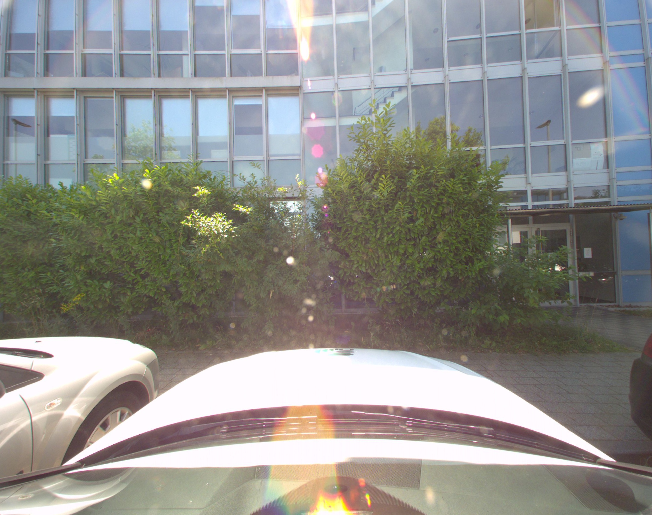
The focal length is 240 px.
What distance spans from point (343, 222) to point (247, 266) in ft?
5.57

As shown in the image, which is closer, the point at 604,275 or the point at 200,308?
the point at 200,308

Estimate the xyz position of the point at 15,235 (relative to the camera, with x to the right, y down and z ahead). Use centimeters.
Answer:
(-583, -38, 452)

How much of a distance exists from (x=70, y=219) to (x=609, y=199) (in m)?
13.4

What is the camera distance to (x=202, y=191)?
4.15 m

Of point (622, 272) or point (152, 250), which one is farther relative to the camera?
point (622, 272)

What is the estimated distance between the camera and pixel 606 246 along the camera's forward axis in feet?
25.4

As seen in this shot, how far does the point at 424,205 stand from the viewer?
12.0ft

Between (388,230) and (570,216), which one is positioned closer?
(388,230)

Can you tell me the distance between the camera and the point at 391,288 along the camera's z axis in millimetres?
3965

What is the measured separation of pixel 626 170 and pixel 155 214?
12679 mm

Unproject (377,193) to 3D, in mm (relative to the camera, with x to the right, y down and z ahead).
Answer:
(694, -915, 3631)

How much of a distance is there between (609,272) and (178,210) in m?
11.7

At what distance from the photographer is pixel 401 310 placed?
14.4 feet

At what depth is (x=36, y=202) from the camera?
4742 millimetres

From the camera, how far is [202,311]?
4.48 metres

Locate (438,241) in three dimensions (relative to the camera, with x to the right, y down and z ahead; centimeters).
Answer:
(167, -23, 377)

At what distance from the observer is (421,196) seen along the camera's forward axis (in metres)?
3.58

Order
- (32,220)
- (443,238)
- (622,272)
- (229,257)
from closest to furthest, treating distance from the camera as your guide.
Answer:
(229,257) → (443,238) → (32,220) → (622,272)

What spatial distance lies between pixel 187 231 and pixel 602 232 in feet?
38.6

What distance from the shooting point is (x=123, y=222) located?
380 cm

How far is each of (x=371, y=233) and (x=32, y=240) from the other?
6113mm

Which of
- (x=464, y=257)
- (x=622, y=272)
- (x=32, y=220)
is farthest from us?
(x=622, y=272)
